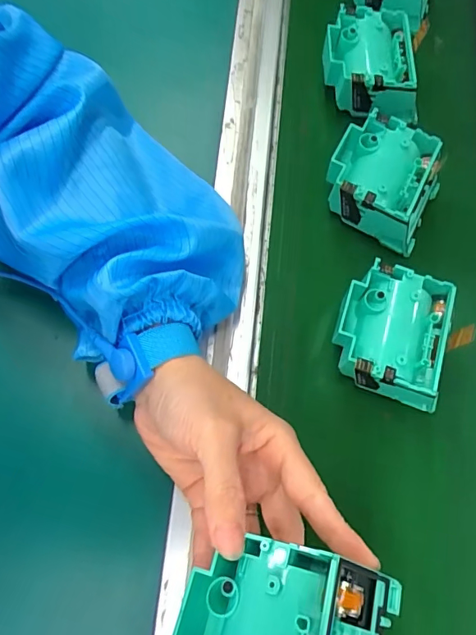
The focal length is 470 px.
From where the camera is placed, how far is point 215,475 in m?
0.20

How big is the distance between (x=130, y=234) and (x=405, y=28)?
0.29m

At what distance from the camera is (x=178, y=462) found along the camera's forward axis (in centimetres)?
24.5

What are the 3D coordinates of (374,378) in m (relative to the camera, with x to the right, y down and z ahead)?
(0.080, 0.036, 0.269)

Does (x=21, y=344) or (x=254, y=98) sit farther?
(x=254, y=98)

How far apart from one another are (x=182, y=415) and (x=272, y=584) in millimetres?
80

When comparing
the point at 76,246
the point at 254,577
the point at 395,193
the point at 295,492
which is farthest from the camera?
the point at 395,193

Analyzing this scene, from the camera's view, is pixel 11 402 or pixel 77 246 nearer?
pixel 77 246

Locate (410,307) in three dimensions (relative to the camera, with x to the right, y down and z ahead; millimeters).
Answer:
(106, -6, 283)

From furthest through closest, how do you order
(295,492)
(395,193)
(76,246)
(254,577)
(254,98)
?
(254,98)
(395,193)
(76,246)
(295,492)
(254,577)

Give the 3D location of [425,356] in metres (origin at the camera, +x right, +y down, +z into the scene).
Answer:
(0.112, 0.024, 0.273)

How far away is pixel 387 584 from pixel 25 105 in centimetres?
29.5

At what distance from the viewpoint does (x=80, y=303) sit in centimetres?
26.7

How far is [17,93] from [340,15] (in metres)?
0.25

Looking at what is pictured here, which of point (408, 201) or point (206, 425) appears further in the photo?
point (408, 201)

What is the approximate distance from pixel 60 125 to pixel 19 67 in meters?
0.04

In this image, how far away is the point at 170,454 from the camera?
246mm

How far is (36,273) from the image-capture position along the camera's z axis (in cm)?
25.7

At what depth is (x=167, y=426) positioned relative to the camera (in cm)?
22.1

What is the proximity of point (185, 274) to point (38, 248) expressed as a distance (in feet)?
0.25

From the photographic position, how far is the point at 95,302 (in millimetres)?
238

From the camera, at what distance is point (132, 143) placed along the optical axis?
1.067 ft

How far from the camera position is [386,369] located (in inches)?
10.59
